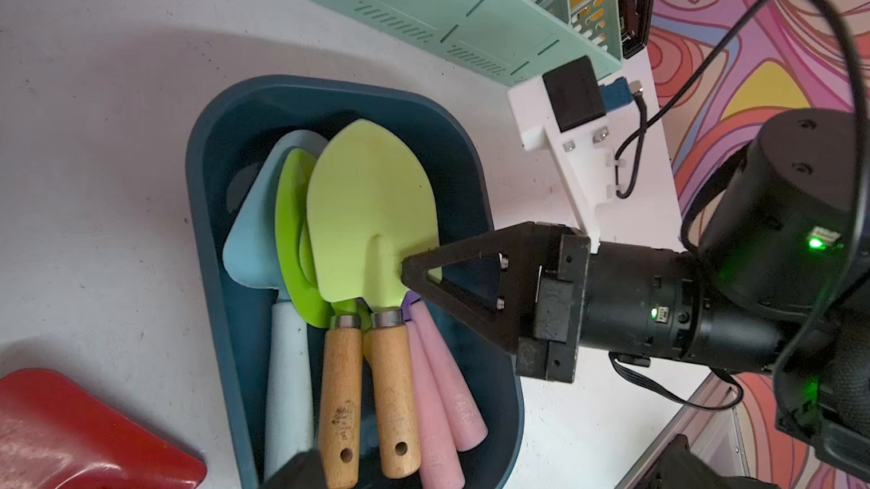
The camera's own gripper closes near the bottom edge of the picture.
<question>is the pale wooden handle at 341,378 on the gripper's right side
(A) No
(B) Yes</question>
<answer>A</answer>
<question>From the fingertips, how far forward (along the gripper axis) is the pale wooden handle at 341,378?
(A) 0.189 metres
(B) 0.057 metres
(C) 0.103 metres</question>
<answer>C</answer>
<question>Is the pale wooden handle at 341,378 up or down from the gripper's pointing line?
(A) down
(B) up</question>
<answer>A</answer>
